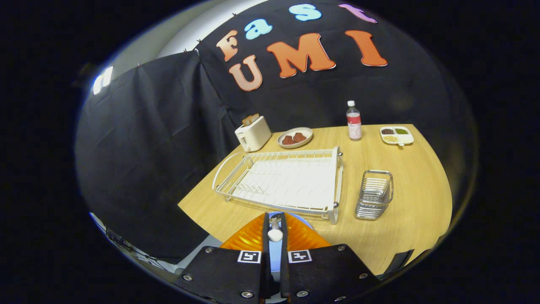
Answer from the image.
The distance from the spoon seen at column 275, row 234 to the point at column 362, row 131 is 67.4 centimeters.
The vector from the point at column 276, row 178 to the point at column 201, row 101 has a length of 102.8 centimeters.
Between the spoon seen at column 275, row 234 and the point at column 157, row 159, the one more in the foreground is the spoon seen at column 275, row 234.
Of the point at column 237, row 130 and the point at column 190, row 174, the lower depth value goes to the point at column 237, row 130.
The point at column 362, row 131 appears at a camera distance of 56.9 centimeters.
